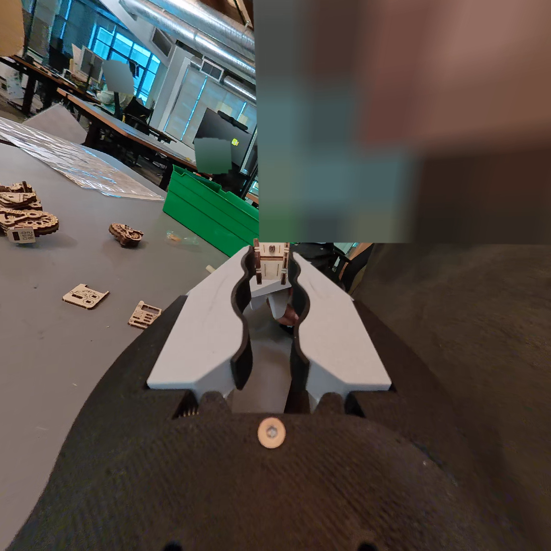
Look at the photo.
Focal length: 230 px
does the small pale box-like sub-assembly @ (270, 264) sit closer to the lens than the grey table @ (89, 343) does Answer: yes
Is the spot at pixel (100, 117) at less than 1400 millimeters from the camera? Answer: no
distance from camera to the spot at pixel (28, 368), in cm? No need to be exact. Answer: Estimated at 14 centimeters.
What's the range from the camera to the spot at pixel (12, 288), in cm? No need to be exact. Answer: 17 centimeters, roughly.
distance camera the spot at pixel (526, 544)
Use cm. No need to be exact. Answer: It's about 10 centimeters away.
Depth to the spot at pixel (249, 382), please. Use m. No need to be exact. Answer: It's about 0.22 meters away.
